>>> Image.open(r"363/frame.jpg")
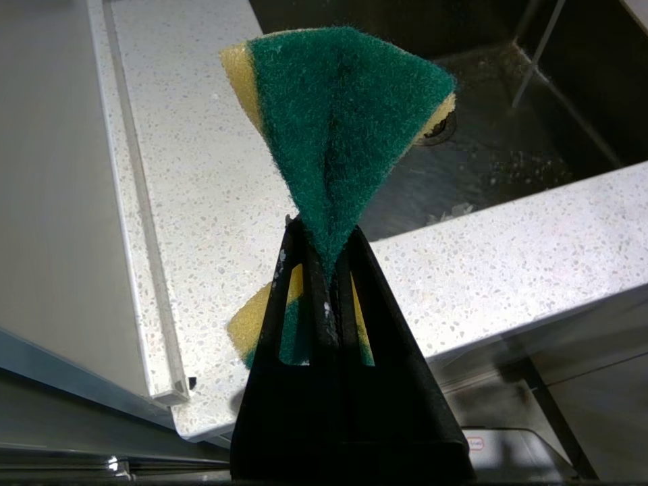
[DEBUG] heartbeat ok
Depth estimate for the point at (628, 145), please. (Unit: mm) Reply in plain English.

692 mm from the camera.

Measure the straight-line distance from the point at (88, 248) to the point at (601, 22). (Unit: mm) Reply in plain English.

Straight line: 773 mm.

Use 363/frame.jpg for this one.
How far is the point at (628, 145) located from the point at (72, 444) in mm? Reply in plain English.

roughly 795 mm

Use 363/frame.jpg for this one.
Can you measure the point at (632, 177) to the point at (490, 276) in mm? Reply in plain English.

Somewhere around 169 mm.

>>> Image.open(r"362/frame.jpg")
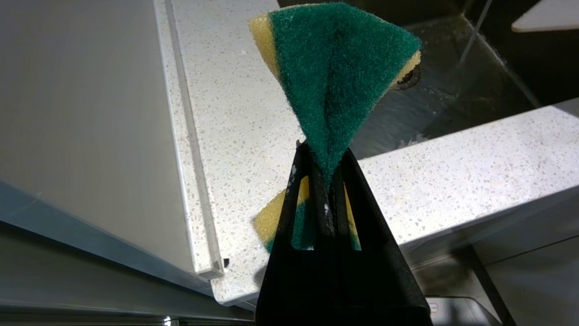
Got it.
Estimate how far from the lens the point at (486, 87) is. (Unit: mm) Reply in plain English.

Depth: 692 mm.

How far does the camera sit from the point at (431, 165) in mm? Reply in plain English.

Depth: 349 mm.

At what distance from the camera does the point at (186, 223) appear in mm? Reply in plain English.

The depth is 310 mm.

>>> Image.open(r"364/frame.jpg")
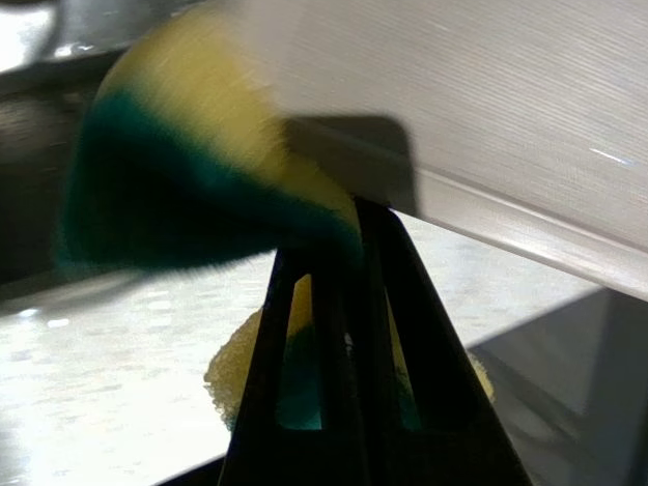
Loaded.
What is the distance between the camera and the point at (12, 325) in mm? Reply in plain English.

The point at (12, 325) sits about 211 mm away.

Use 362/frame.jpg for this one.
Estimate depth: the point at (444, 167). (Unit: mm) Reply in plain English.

Depth: 347 mm.

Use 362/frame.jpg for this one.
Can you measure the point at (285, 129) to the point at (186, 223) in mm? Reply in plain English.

Just about 153 mm.

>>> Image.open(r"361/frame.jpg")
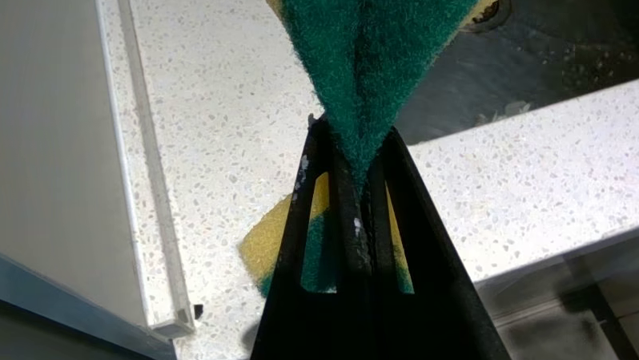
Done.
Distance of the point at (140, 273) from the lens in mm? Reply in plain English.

About 306 mm.

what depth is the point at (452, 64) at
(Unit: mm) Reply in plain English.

Somewhere near 676 mm.

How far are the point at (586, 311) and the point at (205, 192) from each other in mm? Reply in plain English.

Around 962 mm.

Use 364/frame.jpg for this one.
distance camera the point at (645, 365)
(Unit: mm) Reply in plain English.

Roughly 554 mm from the viewpoint.

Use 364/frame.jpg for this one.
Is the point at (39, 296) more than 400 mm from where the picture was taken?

no

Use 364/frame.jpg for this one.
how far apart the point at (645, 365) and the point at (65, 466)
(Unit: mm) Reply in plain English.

About 472 mm, straight-line.

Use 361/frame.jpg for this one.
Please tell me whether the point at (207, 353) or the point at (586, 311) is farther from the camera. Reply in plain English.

That's the point at (586, 311).

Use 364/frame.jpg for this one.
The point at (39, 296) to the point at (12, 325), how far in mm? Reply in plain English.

I'd say 12 mm.

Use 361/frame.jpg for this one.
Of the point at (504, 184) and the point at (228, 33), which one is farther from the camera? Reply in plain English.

I think the point at (228, 33).

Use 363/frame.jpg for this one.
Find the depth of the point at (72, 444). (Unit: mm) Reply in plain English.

It's roughly 216 mm from the lens.

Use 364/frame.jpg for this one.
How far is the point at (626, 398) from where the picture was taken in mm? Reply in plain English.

Roughly 578 mm from the viewpoint.

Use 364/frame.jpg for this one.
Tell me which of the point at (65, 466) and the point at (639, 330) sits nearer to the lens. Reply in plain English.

Closer: the point at (65, 466)

